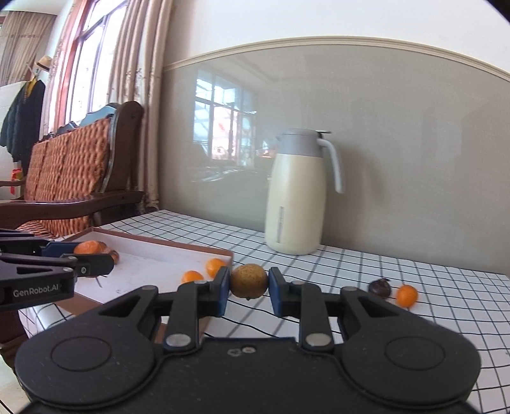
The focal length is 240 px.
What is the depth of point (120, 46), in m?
0.746
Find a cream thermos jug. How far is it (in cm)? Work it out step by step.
Location: (296, 200)
Edges: (298, 254), (313, 130)
Span in the image = √((313 − 298)² + (254 − 130)²) = 125 px
Real span ≈ 27.0 cm
Depth = focal length × real span ÷ span in the image = 240 × 27.0 ÷ 125 = 51.8 cm
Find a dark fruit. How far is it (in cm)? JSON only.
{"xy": [379, 286], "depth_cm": 33.9}
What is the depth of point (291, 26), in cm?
54.8
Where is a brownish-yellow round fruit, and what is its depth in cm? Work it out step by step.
Location: (248, 279)
Edges: (249, 263), (249, 298)
Span in the image = 298 − 263 = 35 px
Real span ≈ 2.1 cm
Depth = focal length × real span ÷ span in the image = 240 × 2.1 ÷ 35 = 14.4 cm
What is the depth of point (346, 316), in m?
0.077
